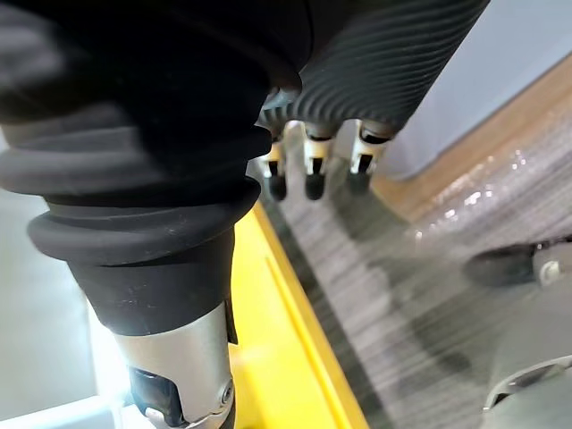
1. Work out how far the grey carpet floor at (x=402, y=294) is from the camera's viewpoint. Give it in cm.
Its depth is about 53.9 cm.
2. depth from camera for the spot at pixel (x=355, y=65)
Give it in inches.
3.4 in.
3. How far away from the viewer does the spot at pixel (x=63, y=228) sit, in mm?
Depth: 55 mm.
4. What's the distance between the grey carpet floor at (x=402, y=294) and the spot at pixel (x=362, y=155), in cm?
approx 46.6 cm
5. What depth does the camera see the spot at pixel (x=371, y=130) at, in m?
Roughly 0.134 m.
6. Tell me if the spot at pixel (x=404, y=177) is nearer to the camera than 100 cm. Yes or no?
Yes
